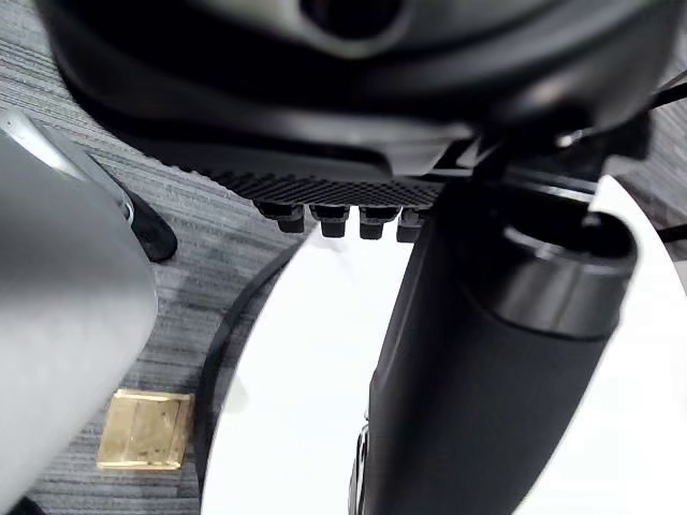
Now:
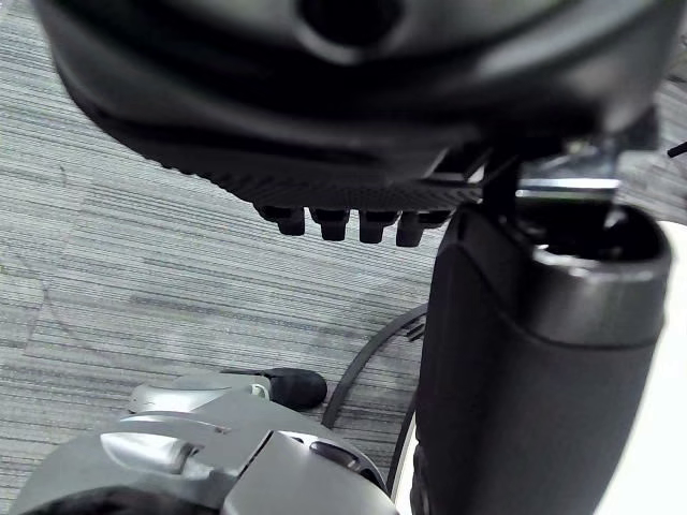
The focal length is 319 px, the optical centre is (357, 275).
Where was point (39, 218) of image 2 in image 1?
out of view
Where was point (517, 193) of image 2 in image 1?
moved
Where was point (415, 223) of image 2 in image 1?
on the gripper
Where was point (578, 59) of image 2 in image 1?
on the gripper
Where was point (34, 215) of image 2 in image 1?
out of view
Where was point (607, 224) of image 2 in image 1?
on the gripper
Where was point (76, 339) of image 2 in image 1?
out of view
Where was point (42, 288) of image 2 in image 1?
out of view
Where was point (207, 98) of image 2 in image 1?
on the gripper
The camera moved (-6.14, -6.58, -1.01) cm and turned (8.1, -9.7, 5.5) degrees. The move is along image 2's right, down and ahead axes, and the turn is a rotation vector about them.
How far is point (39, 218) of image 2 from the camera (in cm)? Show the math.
Same point in image 1: out of view, so can't triangulate
Depth ≈ 54.4 cm
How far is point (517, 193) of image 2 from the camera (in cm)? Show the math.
Same point in image 1: it moved, so can't triangulate
Depth ≈ 5.4 cm
